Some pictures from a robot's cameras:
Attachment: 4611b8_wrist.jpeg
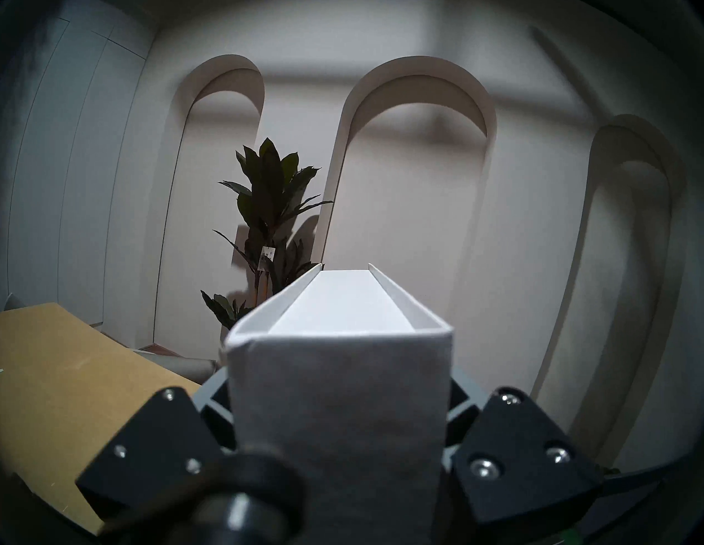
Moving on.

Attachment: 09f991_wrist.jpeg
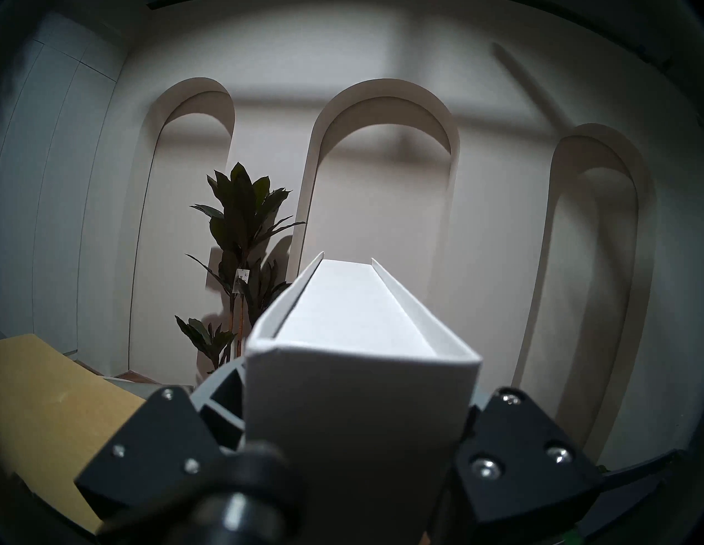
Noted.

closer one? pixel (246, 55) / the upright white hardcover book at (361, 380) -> upright white hardcover book at (361, 380)
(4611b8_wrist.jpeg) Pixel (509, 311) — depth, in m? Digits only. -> 1.27
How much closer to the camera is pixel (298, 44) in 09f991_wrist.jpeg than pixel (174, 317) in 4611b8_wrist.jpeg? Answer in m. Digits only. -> 0.52
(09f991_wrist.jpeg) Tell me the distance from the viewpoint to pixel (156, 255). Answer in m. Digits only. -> 1.80
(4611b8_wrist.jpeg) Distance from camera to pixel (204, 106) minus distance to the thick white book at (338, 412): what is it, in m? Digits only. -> 1.72
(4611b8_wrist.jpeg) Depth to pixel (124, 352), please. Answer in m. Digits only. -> 0.63
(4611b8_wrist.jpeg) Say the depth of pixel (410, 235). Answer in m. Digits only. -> 1.53
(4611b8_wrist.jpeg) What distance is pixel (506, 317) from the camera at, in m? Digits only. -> 1.28
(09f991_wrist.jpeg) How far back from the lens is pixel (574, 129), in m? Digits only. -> 1.28
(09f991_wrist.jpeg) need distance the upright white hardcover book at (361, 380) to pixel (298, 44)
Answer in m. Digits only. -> 2.00
